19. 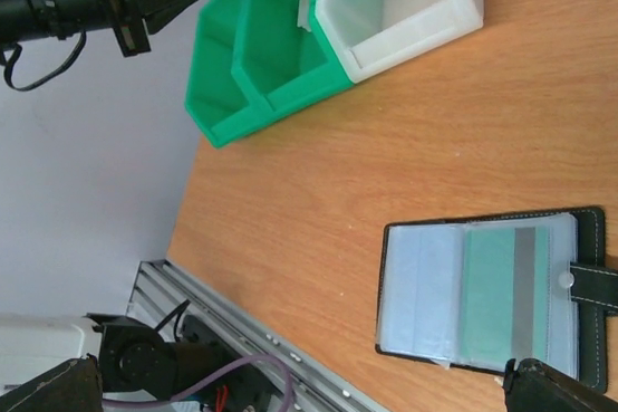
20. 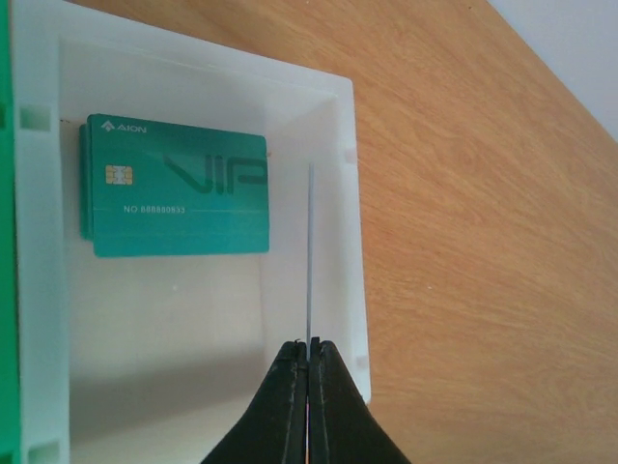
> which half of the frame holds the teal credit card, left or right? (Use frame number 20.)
left
